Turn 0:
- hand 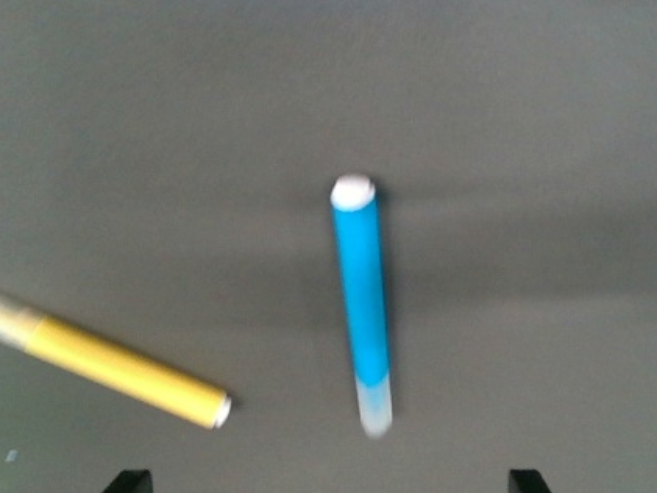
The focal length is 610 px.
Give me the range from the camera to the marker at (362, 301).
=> roughly 9.4in
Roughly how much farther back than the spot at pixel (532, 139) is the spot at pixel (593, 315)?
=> roughly 1.5in
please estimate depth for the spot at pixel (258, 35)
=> roughly 7.7in
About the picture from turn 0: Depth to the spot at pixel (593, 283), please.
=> roughly 9.1in
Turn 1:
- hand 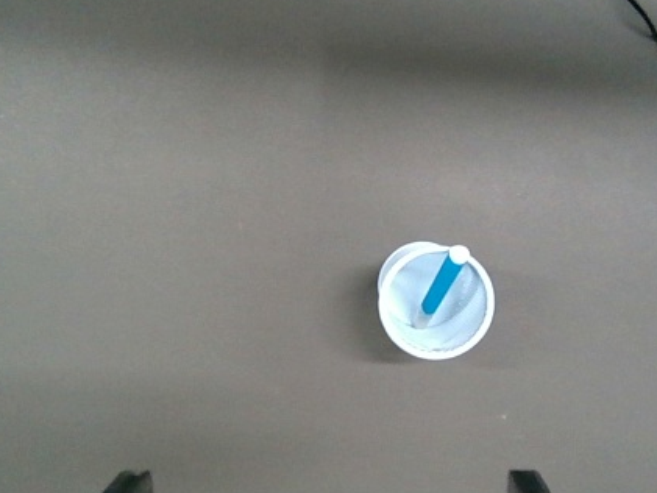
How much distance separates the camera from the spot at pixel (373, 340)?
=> roughly 22.4in
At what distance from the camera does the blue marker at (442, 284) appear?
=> roughly 18.9in
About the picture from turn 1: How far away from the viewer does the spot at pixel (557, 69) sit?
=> roughly 22.0in
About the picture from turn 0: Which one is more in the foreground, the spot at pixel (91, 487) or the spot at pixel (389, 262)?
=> the spot at pixel (389, 262)
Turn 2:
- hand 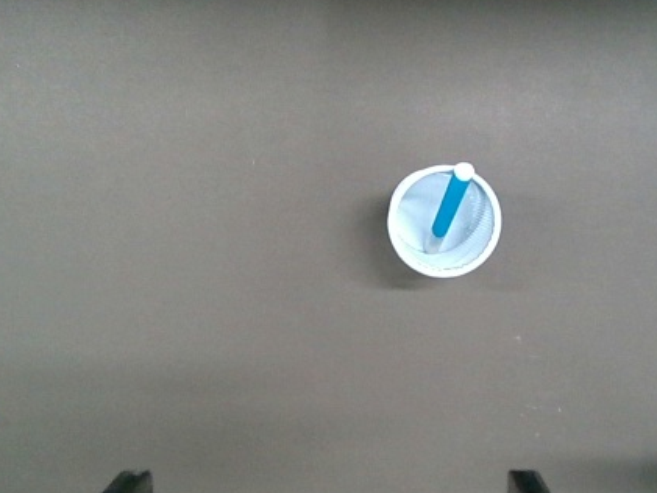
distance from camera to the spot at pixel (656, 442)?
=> roughly 22.9in
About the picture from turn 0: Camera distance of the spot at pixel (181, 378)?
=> roughly 11.4in
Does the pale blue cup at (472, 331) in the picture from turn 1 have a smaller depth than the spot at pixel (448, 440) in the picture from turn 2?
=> yes
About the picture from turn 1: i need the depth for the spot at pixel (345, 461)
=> roughly 22.5in
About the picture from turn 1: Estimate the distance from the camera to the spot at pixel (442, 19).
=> roughly 22.1in
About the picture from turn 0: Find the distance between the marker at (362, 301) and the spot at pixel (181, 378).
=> roughly 4.1in
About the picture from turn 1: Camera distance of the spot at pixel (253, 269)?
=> roughly 22.5in
